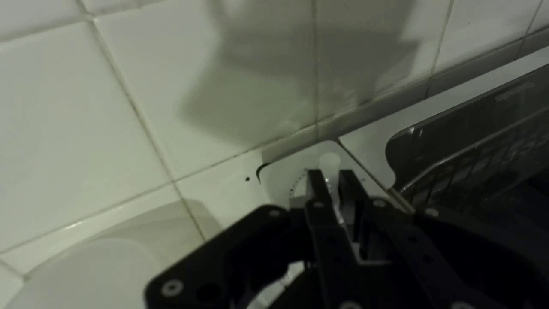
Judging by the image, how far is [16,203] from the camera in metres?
0.18

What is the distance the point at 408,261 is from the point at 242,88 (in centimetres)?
13.9

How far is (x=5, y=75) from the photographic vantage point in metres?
0.14

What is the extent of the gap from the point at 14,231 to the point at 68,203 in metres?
0.03

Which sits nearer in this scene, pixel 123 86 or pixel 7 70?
pixel 7 70

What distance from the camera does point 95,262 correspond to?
0.20 meters

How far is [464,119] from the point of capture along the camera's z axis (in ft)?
0.80

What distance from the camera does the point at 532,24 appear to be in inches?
11.28

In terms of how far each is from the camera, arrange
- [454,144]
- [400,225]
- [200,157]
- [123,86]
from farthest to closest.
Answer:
1. [454,144]
2. [200,157]
3. [123,86]
4. [400,225]

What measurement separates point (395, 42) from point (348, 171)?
0.12 metres

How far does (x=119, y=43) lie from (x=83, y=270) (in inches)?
5.58

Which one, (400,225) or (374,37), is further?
(374,37)

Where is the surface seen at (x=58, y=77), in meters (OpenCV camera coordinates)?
(-0.101, -0.036, 0.146)

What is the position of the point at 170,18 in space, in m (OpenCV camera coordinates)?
(-0.051, -0.066, 0.151)

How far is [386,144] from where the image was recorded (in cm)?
21.1

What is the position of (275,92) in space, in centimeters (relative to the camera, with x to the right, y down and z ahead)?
(0.0, -4.1, 20.6)

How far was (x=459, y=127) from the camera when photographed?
0.24 m

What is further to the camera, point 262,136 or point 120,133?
point 262,136

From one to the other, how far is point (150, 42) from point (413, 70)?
198 mm

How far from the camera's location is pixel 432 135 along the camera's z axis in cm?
23.2

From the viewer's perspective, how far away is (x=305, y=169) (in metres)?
0.20

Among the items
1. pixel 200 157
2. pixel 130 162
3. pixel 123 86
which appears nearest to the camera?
pixel 123 86

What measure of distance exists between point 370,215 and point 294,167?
0.09 m
